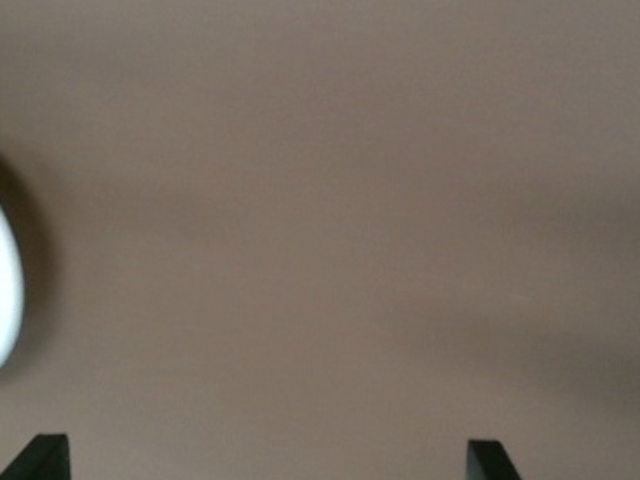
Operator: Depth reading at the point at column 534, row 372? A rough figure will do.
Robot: ~44 cm
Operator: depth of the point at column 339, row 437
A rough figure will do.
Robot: ~48 cm
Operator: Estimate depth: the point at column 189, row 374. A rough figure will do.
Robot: ~49 cm
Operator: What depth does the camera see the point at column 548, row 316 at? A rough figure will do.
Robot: ~42 cm
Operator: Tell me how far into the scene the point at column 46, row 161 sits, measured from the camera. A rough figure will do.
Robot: ~46 cm
